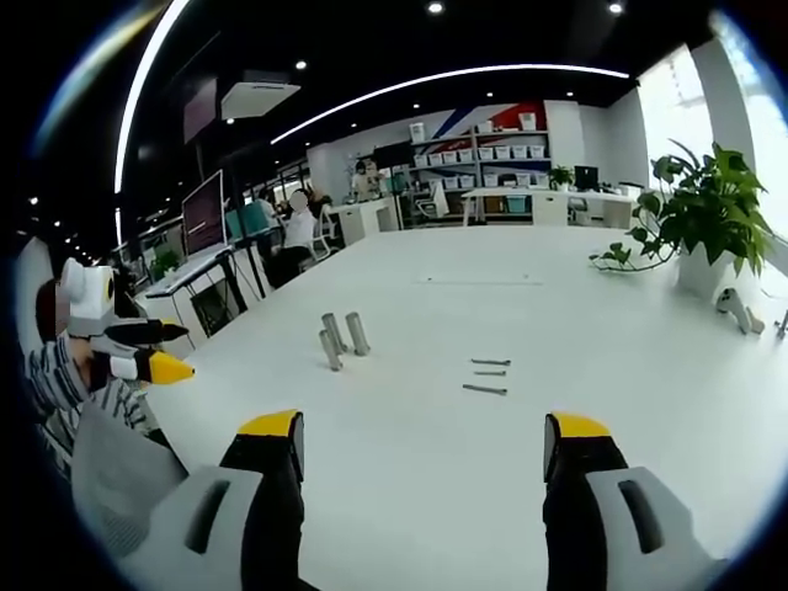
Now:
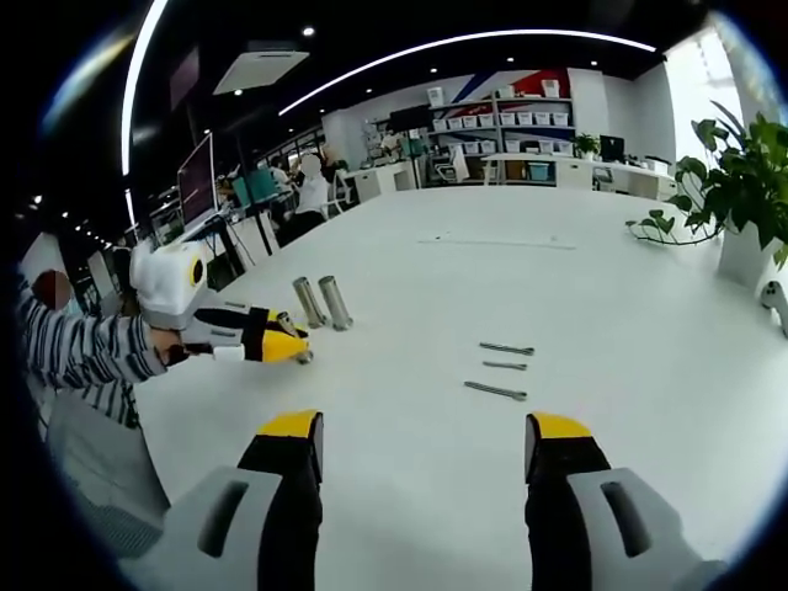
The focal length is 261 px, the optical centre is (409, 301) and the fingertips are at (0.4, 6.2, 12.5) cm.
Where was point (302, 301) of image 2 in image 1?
[329, 333]
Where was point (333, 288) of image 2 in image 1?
[357, 322]
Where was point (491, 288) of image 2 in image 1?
[475, 321]
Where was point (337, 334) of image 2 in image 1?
[358, 359]
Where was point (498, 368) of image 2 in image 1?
[485, 375]
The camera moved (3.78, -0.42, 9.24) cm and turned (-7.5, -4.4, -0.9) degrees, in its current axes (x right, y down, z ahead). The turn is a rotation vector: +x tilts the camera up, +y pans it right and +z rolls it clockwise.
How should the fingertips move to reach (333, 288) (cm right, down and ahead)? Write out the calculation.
Match in image 1: (357, 322)
Lens distortion: small
With the camera's turn undone = (357, 322) rotated by (7.5, 4.4, 0.9) degrees = (378, 287)
Shift in x = 378 - 333 = 45 px
Pixels from centre = 378 - 409 = -31 px
Depth = (focal length · move right - pixels from centre · move ahead) / shift = (261 · 3.78 - (-31) · 9.24) / 45 = (986.58 - (-286.44)) / 45 = 1273.02 / 45 = 28.3 cm
Right of the camera ≈ -8.5 cm
Down from the camera ≈ -1.4 cm
From the fingertips = (right, down, depth) - fingertips = (-8.5, -1.4, 28.3) - (0.4, 6.2, 12.5) = (-8.9, -7.6, 15.8) cm
Between the fingers? no
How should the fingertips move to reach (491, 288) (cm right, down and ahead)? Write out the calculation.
Match in image 1: (475, 321)
Lens distortion: small
With the camera's turn undone = (475, 321) rotated by (7.5, 4.4, 0.9) degrees = (497, 288)
Shift in x = 497 - 491 = 6 px, too small to triangulate
Depth by eye ≈ 31.9 cm
Right of the camera ≈ 10.4 cm
Down from the camera ≈ -1.6 cm
From the fingertips = (right, down, depth) - fingertips = (10.4, -1.6, 31.9) - (0.4, 6.2, 12.5) = (10.0, -7.8, 19.4) cm
Between the fingers? no
